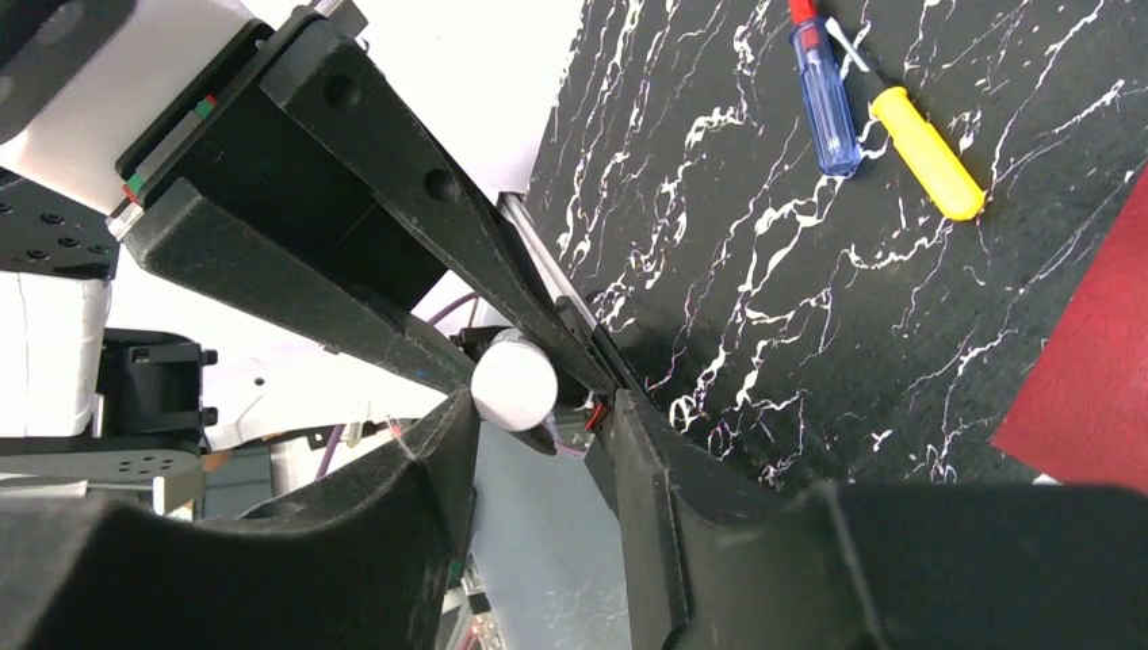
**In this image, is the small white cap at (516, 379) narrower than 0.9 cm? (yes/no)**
No.

